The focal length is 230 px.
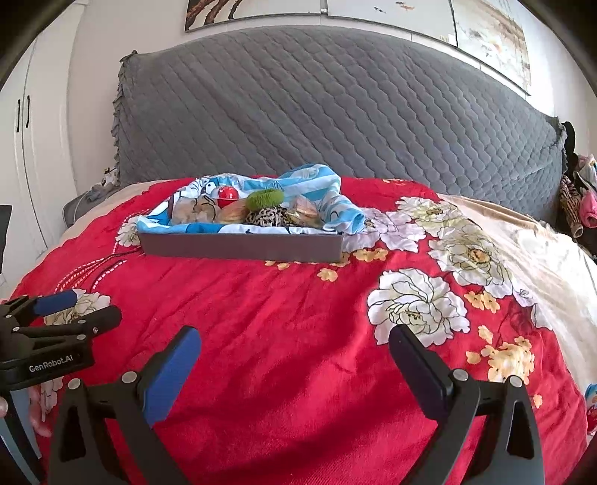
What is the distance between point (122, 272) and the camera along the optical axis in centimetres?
26.2

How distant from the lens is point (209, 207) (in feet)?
1.150

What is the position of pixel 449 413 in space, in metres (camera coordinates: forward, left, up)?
(0.047, -0.047, -0.048)

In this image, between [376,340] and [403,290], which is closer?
[376,340]

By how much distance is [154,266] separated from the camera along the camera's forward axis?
0.278 metres

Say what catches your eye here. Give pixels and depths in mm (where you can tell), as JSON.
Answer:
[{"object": "shallow grey tray", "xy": [242, 249], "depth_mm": 279}, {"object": "blue cartoon cloth", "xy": [328, 194]}, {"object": "grey quilted headboard", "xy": [335, 112], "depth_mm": 569}, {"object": "bedspread", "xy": [298, 306], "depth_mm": 214}, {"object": "green hair scrunchie", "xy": [265, 197], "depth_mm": 307}, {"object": "red ball", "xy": [227, 194], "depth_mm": 392}]

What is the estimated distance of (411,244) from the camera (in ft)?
0.927

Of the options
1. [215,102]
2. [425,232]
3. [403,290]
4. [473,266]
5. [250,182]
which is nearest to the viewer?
[403,290]

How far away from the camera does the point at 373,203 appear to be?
0.416 metres

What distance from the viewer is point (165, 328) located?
7.40 inches

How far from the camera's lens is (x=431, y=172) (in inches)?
24.18

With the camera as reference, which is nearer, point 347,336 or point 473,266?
point 347,336

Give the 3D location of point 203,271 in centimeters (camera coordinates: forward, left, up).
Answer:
(26.4, 11.4, -1.3)

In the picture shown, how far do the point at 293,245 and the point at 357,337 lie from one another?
13.7 cm

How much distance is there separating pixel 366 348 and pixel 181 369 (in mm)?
139

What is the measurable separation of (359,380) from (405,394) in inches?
1.43

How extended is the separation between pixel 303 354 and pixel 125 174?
0.939 m

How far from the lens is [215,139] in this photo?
2.036 ft
